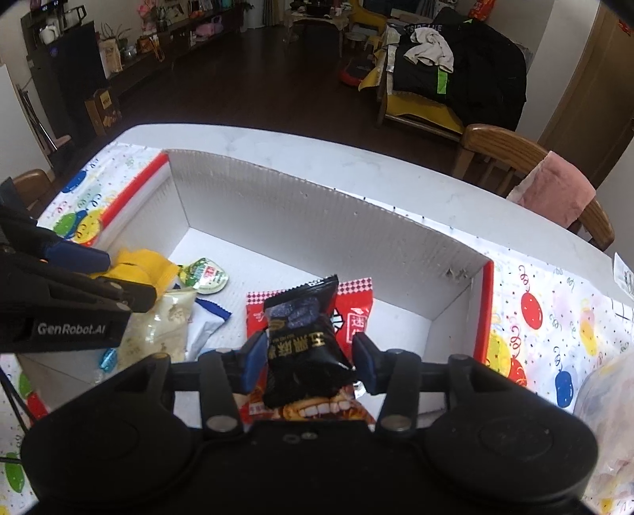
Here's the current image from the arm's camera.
What's the depth of the wooden chair at [511, 159] in this frame? Roughly is fine. Tell me briefly.
Looks like 0.51 meters.
Check which of the clothes-piled bench at [444, 79] and the white marble table at [300, 147] is farther from the camera. Tell me briefly.
The clothes-piled bench is the farther one.
Where along the depth axis is pixel [403, 172], counting from the camera? Roughly is fine. Tell me briefly.
0.39 meters from the camera.
If you measured straight from the pink cloth at [554, 194] to pixel [442, 201] with a ruler, what would you get? Roughly is fine. Tell me briefly.
0.39 meters
Does pixel [278, 83] appear deeper in the image than the pink cloth at [554, 194]?
yes
How far away does pixel [151, 351] sit from the point where this was shot? Roughly is fine. Tell me briefly.
The depth is 0.18 meters.
Compute the norm of the vector from the clothes-piled bench at [444, 79] to the wooden chair at [511, 159]. Roughly is fine. Tell me briefly.
About 1.11 meters, straight-line.
From the white marble table at [300, 147], how far is pixel [347, 75]? Roughly is fine. Tell me briefly.
2.14 meters or so.
